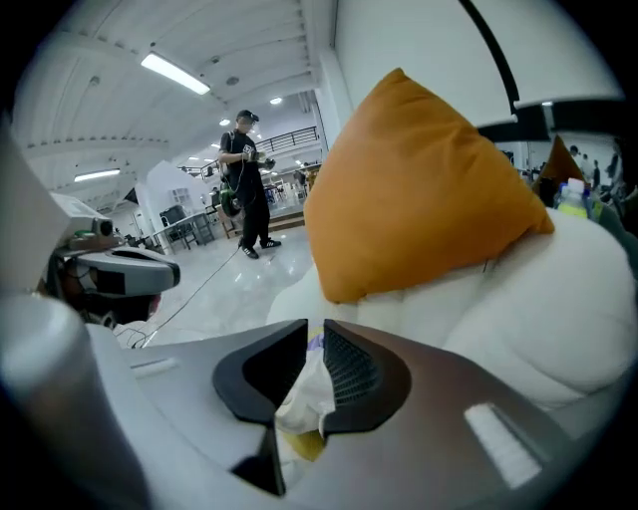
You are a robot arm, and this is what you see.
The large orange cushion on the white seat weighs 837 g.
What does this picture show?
It shows a wrist-level view of a gripper with a whitish item between its jaws, in front of a white seat with an orange cushion, while a person in black stands in the background.
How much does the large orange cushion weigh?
The large orange cushion weighs 837 g.
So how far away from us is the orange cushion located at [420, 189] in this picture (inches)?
6.7
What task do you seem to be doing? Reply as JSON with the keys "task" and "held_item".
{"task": "picking up or moving an item near a white seat", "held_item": "something whitish with yellow and purple parts"}
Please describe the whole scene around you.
A large, bright indoor space with a white ceiling and a shiny pale floor stretches out ahead. Close by, an orange cushion rests on a puffy white seat, and the gripper's dark-padded jaws are around something whitish with touches of yellow and purple. Further back, someone in dark clothes and a cap stands holding a device, with tables and chairs behind.
